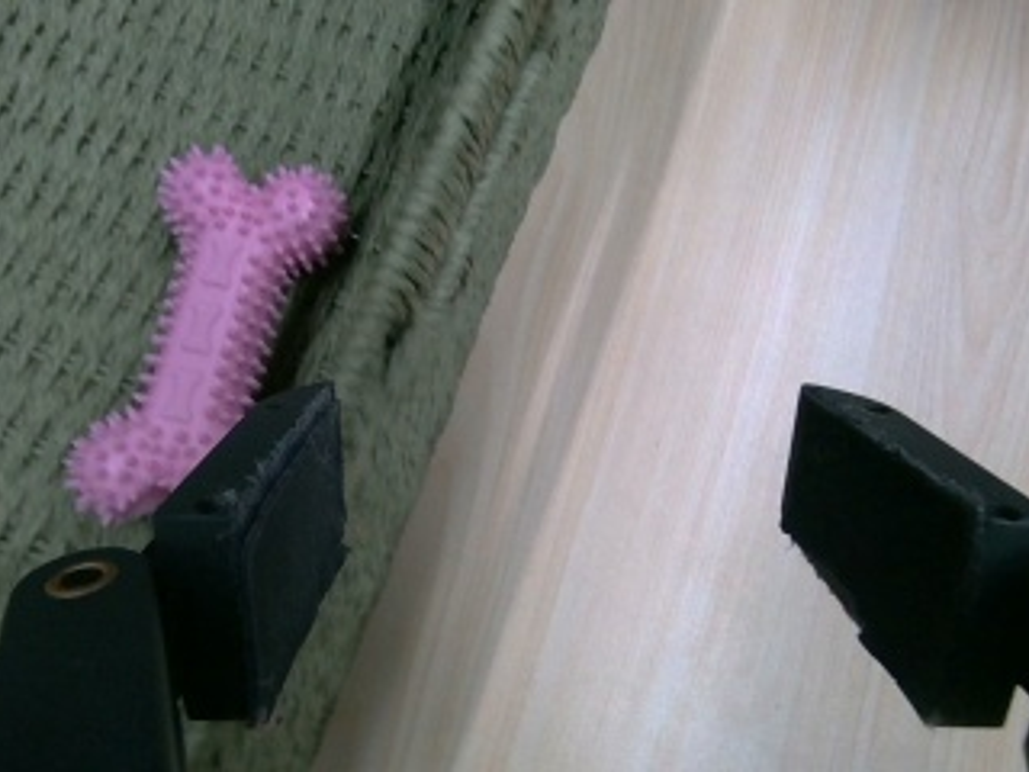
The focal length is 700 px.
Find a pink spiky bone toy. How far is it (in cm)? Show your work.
Location: (210, 332)
Opposite edges: (150, 514), (258, 184)
Size in the image = sqrt((258 - 150)**2 + (514 - 184)**2) = 347 px
Real size ~ 10.2 cm
Distance = focal length * real size / size in the image = 700 * 10.2 / 347 = 20.6 cm
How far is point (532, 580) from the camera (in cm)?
22.2
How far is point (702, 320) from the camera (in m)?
0.24
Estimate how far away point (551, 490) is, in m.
0.23
